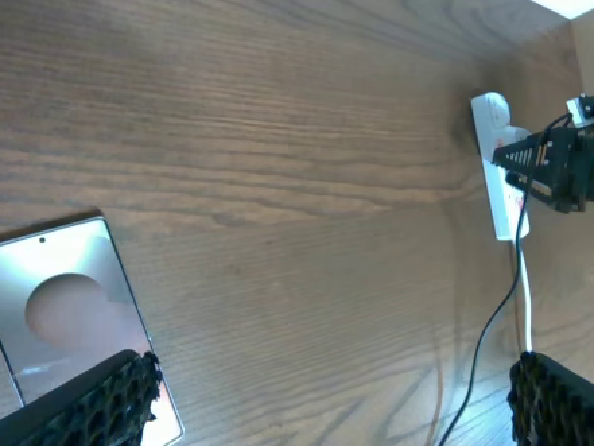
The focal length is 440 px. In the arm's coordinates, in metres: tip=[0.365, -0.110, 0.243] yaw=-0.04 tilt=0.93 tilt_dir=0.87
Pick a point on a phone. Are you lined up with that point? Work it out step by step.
Phone: at (49, 274)
Spot straight below the gripper: (87, 337)
Error right in the picture ≈ -0.028 m
Error up in the picture ≈ 0.038 m
Picture right, in the arm's axes = (cos(yaw), sin(yaw)) = (cos(-0.04), sin(-0.04)) = (0.999, -0.040)
Picture up, in the arm's axes = (-sin(yaw), cos(yaw)) = (0.040, 0.999)
Move = error right × picture right + error up × picture up = -0.028 × (0.999, -0.040) + 0.038 × (0.040, 0.999) = (-0.026, 0.039) m
New position = tip + move = (0.365, -0.110) + (-0.026, 0.039) = (0.339, -0.071) m
Distance to move = √((-0.026)² + 0.039²) = 0.047 m
Lined up (within 0.02 m)? 0.047 ≥ 0.02, so no
